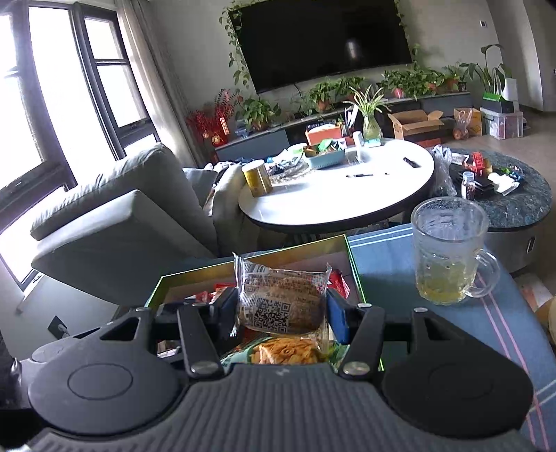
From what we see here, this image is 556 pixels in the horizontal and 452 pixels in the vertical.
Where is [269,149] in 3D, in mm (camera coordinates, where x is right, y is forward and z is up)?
(-96, 2255, 738)

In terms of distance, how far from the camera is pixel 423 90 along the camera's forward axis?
185.4cm

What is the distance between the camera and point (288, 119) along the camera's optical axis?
88.00 inches

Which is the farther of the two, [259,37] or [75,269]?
[259,37]

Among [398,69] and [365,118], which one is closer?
[365,118]

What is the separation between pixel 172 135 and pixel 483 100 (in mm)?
2977

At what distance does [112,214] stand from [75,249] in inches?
7.42

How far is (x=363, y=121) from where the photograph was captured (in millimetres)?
1133

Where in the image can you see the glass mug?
[448, 257]

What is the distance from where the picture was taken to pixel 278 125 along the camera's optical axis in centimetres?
220.3

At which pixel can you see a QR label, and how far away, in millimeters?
(272, 316), 120 millimeters

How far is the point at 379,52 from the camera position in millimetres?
1880

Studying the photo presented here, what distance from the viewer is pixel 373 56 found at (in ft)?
6.266

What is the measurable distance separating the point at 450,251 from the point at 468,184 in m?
0.628

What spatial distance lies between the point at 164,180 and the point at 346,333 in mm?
565

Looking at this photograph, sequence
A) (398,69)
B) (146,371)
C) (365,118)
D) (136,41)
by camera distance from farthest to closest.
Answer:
(398,69) → (136,41) → (365,118) → (146,371)

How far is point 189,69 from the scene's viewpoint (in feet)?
6.622

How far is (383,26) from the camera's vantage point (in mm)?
1721

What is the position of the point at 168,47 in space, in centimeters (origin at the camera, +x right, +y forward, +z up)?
(-110.3, 188.1, 180.4)
